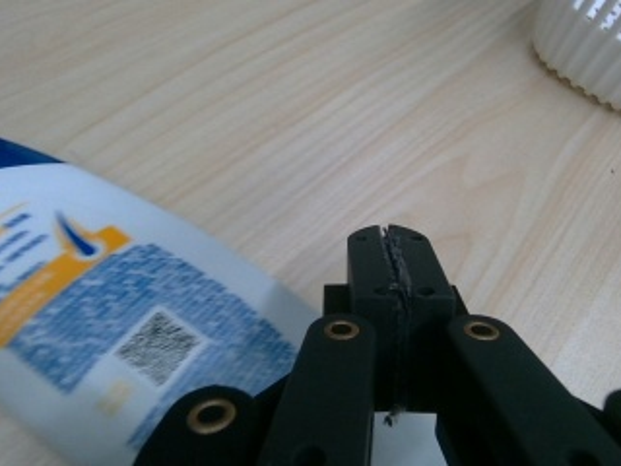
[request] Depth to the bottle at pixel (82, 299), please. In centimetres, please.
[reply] 10 cm.
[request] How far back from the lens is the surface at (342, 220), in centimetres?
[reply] 15 cm.
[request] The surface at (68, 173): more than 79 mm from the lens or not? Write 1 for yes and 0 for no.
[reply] 1
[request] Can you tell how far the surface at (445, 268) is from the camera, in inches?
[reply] 6 in.
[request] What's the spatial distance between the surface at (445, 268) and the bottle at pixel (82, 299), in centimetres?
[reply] 11 cm.
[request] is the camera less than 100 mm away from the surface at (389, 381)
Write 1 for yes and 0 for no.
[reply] 1
